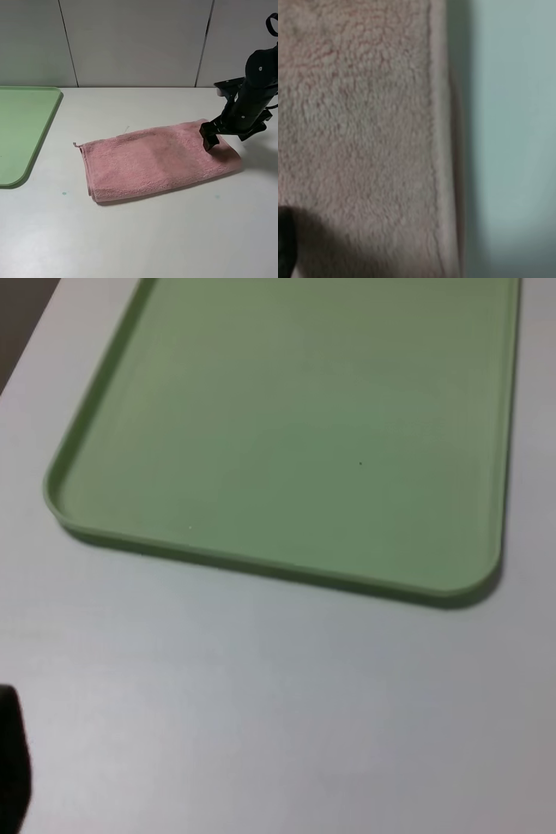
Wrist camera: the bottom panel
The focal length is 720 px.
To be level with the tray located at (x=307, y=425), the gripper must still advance 13.1 inches.
